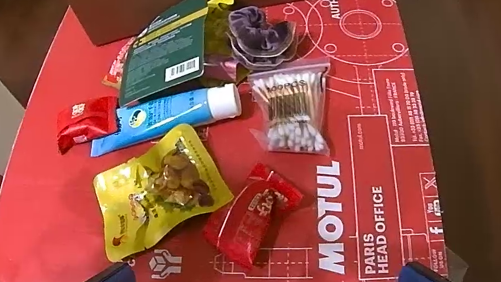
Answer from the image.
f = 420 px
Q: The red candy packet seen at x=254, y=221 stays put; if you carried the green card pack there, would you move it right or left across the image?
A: Right.
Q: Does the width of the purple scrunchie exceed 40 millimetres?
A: Yes.
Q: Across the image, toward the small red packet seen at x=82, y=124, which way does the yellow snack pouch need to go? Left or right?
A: Left.
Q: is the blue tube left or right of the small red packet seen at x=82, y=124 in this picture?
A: Right.
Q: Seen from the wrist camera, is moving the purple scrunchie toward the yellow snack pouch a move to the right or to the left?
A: Left.
